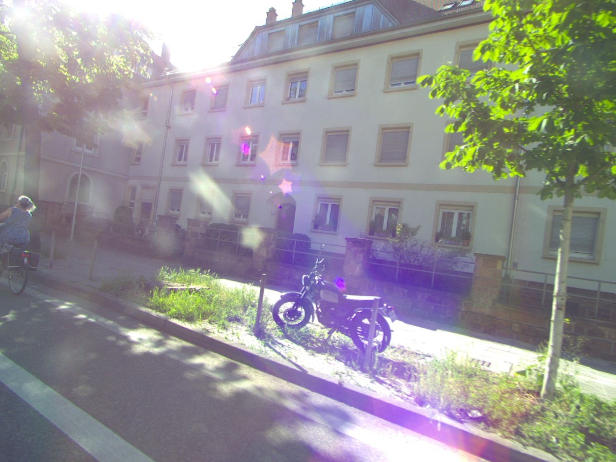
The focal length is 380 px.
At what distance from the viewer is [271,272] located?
36.5ft

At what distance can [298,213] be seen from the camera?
18.0m

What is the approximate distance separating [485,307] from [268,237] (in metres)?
6.05

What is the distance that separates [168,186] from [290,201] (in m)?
9.22

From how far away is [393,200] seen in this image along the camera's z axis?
1566cm

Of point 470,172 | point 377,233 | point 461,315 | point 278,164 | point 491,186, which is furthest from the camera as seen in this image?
point 278,164

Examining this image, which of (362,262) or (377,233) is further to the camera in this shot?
(377,233)

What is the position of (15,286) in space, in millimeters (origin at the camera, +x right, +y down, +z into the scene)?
(-5209, 946, 6563)

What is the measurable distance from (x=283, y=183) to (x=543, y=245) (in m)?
11.0

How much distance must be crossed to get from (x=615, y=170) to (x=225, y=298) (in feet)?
19.9

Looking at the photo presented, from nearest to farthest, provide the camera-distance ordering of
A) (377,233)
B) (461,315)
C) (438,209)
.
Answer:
(461,315) < (438,209) < (377,233)

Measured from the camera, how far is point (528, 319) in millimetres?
7634

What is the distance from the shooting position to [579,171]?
425 cm

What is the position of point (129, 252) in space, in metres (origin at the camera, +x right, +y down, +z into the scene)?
(-7.11, 0.82, 14.85)

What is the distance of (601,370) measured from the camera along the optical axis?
6283mm

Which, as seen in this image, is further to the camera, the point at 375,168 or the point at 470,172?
the point at 375,168

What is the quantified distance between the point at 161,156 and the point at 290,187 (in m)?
10.5

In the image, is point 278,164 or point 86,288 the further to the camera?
point 278,164

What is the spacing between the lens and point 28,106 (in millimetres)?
10597

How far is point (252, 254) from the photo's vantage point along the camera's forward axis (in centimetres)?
1232

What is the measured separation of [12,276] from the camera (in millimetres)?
6625

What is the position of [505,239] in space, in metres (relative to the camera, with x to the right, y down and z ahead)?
(6.82, 0.29, 13.36)

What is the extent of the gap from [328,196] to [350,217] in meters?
1.45
